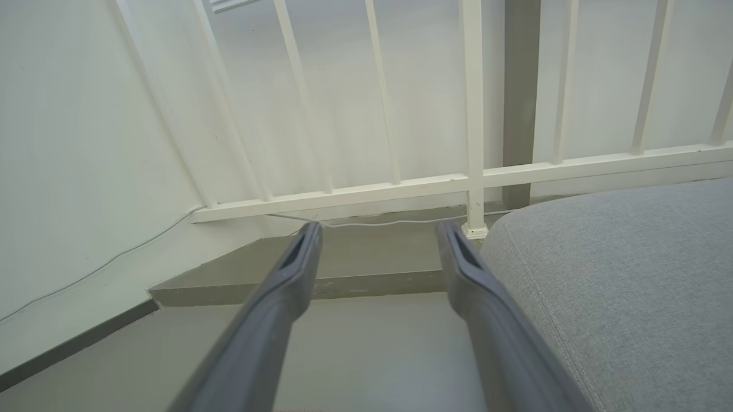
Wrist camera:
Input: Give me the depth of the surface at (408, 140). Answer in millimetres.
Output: Approx. 945 millimeters.
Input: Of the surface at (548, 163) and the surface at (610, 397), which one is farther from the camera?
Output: The surface at (548, 163).
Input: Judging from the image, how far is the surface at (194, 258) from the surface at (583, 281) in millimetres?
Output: Approx. 1017 millimeters.
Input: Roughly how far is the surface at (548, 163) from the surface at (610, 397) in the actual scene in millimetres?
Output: Approx. 631 millimeters.
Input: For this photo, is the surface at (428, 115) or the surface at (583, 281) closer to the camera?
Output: The surface at (583, 281).
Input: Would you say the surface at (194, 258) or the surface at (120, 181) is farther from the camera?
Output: The surface at (194, 258).
